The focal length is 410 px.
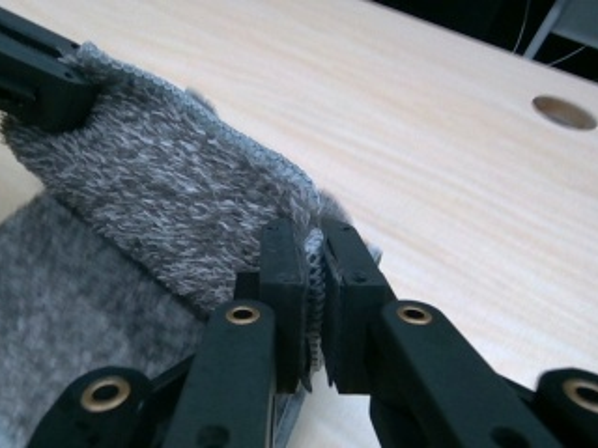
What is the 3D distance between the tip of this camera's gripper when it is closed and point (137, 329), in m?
0.067

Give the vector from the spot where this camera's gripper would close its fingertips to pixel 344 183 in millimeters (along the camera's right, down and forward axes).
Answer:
(25, -29, 123)

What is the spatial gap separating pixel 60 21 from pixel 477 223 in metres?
0.345

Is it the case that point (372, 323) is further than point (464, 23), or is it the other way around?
point (464, 23)

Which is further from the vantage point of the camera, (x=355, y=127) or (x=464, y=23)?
(x=464, y=23)

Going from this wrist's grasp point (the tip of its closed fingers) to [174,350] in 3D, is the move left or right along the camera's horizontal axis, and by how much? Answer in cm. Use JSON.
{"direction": "left", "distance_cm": 4.1}

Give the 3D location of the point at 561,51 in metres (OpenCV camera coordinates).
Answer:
(1.091, -0.722, 1.766)

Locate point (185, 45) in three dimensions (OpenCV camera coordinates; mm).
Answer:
(-91, -143, 318)

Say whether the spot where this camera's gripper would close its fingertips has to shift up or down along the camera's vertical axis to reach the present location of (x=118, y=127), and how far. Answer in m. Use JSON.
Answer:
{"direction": "up", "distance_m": 0.039}

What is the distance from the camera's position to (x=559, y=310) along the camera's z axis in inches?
7.87

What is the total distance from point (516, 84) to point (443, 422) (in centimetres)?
38.8

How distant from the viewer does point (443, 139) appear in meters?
0.285

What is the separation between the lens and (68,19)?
12.51 inches

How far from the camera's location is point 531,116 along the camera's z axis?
0.328m

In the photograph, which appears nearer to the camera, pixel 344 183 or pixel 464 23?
pixel 344 183

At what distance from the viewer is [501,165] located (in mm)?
275

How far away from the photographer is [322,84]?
1.014 ft

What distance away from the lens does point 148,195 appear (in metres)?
0.120

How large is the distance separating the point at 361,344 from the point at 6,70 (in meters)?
0.133

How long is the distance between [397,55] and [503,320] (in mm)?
265

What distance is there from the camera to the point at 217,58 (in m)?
0.312

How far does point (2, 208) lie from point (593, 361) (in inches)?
10.82

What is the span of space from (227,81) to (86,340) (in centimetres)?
21.8

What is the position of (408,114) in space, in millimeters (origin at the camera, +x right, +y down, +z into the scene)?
(78, -79, 299)

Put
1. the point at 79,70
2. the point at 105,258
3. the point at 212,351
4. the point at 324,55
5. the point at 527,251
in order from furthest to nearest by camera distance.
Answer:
1. the point at 324,55
2. the point at 527,251
3. the point at 105,258
4. the point at 79,70
5. the point at 212,351

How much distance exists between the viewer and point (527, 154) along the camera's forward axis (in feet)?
0.952

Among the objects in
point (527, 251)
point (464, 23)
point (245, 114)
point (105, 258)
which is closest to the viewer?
point (105, 258)
